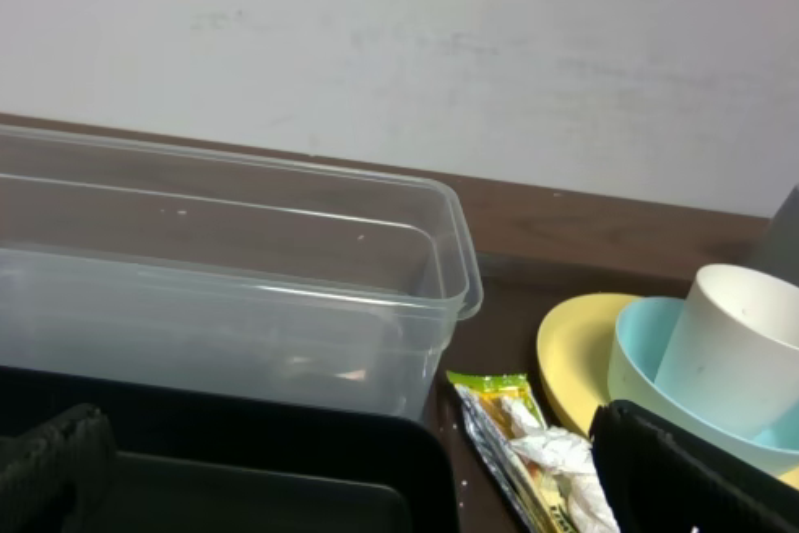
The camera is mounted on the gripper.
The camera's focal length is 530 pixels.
fingertips to the snack wrapper: 9.0 cm to the right; 13.1 cm down; 11.3 cm forward
sideways move to the black tray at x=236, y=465: 5.6 cm to the left
jaw tips to the black tray forward along the tool axis: 11.7 cm
